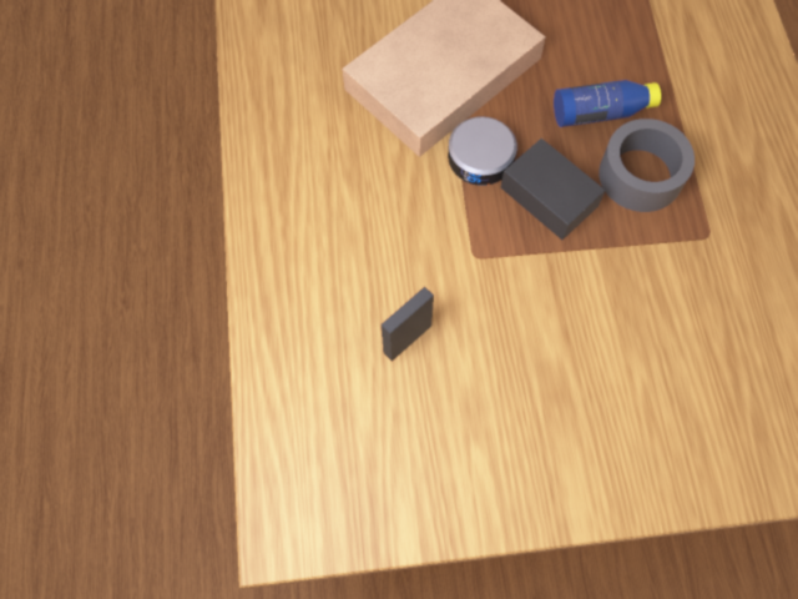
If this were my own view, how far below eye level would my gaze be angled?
around 67°
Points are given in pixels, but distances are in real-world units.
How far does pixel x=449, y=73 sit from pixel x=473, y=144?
around 4.1 in
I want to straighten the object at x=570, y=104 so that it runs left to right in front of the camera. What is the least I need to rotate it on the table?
around 9°
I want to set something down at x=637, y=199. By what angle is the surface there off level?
around 90°
